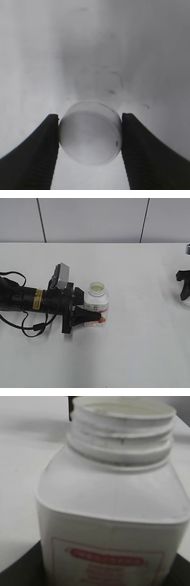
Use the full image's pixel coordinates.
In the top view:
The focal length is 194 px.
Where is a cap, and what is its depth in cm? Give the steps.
Pixel: (89, 137)
Edge pixels: (90, 101), (90, 165)
Size in the image = 165 - 101 = 64 px
True size ≈ 3.7 cm
Distance from the camera = focal length · true size / size in the image = 194 · 3.7 / 64 = 11.2 cm
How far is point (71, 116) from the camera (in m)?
0.107
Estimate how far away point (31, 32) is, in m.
0.137
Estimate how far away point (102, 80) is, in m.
0.142
